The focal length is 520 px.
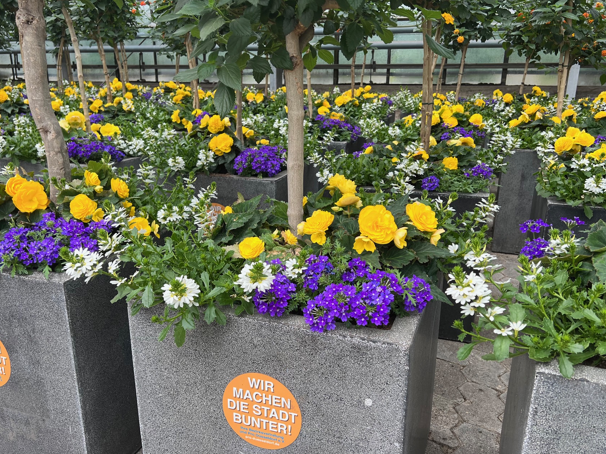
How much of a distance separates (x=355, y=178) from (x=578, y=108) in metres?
3.76

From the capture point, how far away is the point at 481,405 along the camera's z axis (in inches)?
93.7

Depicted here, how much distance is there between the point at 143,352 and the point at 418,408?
865 millimetres

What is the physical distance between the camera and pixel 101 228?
161cm

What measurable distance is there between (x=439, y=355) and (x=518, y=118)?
10.7 feet

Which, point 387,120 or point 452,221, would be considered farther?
point 387,120

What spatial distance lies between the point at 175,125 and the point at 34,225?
2897mm

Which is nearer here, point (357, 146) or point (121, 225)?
point (121, 225)

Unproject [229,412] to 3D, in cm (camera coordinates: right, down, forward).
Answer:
(-21, 54, 148)

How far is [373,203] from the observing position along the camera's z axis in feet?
6.11

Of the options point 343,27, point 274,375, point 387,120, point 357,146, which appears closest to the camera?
point 274,375

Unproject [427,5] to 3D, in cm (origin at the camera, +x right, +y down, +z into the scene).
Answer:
(63, -113, 270)

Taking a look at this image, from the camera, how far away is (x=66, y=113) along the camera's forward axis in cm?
562

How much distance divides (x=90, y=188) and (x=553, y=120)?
150 inches

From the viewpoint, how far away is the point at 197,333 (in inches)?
56.6

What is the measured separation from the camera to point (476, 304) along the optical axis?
122 centimetres

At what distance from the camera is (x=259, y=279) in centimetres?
130

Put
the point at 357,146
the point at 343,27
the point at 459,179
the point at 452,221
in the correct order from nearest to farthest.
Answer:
the point at 343,27
the point at 452,221
the point at 459,179
the point at 357,146

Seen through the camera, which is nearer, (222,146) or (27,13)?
(27,13)

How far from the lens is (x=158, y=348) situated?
59.2 inches

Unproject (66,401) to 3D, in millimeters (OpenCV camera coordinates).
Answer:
(-797, 589, 1710)

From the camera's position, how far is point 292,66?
5.10ft

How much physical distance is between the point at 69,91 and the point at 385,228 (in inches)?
258
